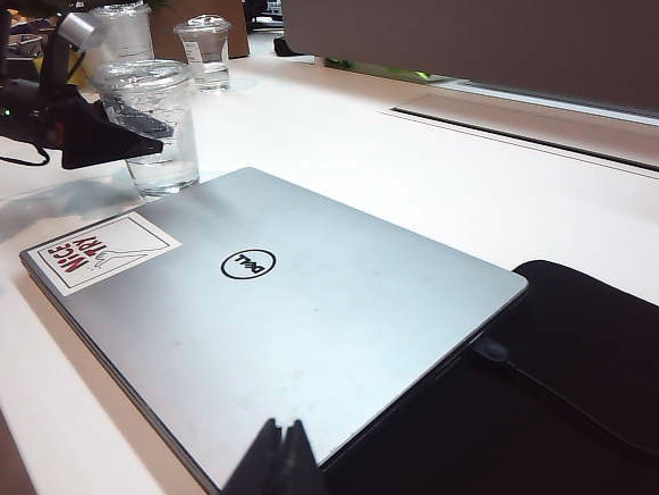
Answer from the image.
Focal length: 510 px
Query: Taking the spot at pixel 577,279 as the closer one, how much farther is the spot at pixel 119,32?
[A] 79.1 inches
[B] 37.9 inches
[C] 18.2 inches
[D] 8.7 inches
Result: C
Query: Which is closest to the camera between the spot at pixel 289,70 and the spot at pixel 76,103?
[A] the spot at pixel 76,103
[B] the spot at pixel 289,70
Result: A
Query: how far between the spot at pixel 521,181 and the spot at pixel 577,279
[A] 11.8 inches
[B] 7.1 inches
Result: B
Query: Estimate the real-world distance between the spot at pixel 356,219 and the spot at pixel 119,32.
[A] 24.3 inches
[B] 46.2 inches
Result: A
